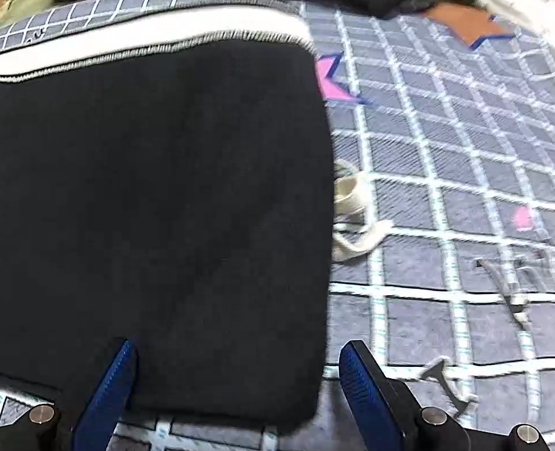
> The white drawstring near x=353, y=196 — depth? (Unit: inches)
6.6in.
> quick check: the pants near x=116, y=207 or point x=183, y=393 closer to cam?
Point x=183, y=393.
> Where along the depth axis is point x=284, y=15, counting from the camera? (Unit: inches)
8.1in.
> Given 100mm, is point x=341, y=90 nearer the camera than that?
No.
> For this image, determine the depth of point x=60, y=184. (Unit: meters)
0.151m.
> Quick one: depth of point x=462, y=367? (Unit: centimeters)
13.5cm.
